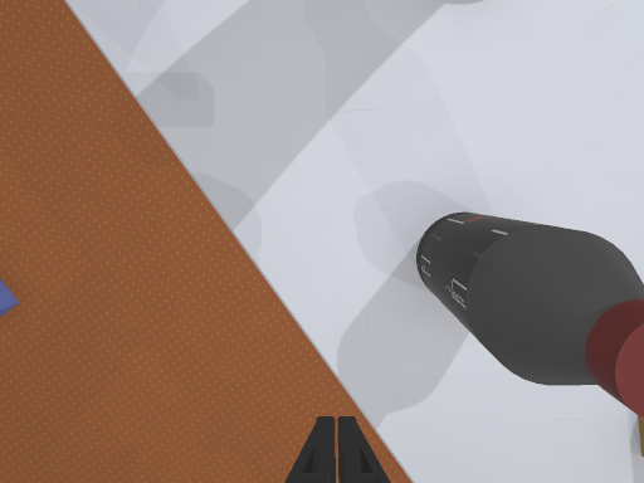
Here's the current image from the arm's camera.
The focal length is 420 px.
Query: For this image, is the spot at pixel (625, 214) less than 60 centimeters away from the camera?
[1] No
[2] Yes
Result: 2
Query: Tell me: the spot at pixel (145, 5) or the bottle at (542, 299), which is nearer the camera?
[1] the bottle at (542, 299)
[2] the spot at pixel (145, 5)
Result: 1
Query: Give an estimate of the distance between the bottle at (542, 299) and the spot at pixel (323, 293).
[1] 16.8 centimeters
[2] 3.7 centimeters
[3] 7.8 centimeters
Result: 1
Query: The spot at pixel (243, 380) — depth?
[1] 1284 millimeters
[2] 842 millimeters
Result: 1
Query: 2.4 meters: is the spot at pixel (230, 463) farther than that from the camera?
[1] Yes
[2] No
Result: 2
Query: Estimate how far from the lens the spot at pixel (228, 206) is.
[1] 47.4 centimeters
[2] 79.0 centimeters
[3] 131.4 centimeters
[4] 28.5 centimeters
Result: 4
